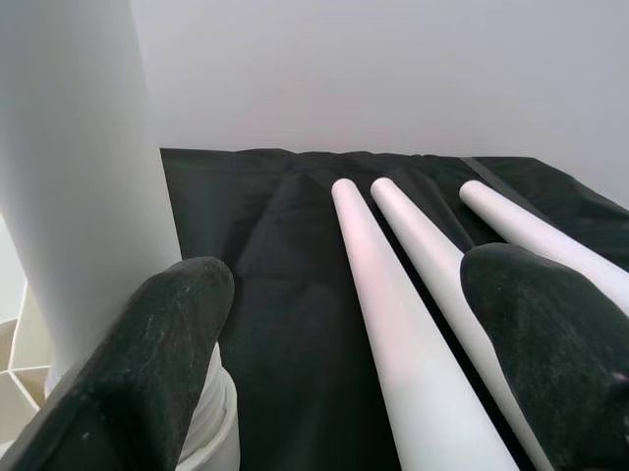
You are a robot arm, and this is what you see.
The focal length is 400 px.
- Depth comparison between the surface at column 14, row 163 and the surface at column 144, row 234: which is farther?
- I'd go with the surface at column 144, row 234.
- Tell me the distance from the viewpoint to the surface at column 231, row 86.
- Approximately 56.3 cm.
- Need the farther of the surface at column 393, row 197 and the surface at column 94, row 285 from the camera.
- It would be the surface at column 393, row 197.
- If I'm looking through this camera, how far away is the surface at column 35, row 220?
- It's 7.1 cm away.
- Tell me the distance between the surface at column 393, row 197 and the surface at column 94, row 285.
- I'd say 30.9 cm.
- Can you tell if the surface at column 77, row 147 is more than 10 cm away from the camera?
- no
